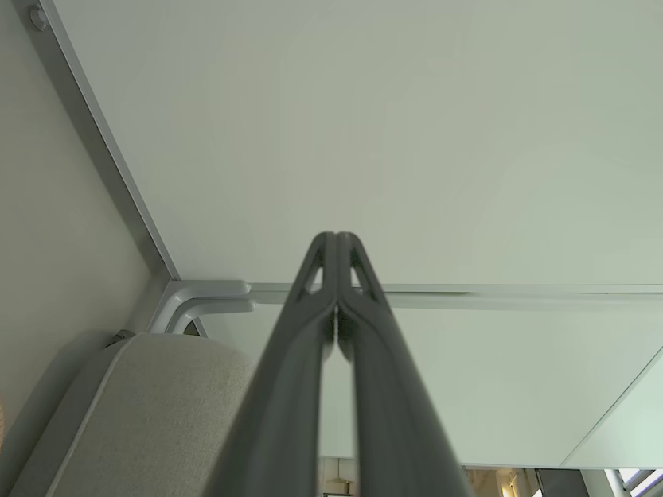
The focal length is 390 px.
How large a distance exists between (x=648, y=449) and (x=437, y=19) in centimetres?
159.6

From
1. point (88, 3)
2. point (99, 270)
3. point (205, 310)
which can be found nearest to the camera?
point (88, 3)

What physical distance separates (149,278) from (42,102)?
1.511 feet

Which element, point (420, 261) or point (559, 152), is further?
point (420, 261)

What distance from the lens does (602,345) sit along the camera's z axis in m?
0.95

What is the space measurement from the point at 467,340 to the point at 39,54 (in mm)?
1065

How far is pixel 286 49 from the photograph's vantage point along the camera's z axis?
1.885 ft

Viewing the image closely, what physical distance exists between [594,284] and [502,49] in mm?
572

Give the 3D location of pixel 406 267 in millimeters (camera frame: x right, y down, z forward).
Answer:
(164, 42, 849)

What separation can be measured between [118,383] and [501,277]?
30.52 inches

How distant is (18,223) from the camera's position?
595 millimetres

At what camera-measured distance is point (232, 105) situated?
0.63 m

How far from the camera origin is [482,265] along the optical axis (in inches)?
32.73

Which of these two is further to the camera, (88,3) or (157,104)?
(157,104)

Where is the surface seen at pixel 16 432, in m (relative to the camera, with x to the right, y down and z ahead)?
(-0.484, 0.284, 0.562)

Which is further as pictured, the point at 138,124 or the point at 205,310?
the point at 205,310

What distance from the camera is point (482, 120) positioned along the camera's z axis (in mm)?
628

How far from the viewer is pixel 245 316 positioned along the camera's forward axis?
972 mm

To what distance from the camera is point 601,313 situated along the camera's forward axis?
880mm

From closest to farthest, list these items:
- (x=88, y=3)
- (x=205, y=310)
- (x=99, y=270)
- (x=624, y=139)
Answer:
(x=88, y=3)
(x=624, y=139)
(x=99, y=270)
(x=205, y=310)

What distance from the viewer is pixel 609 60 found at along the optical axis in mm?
557

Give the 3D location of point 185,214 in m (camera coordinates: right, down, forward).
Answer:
(-0.294, -0.069, 0.773)

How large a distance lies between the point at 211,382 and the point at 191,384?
31mm
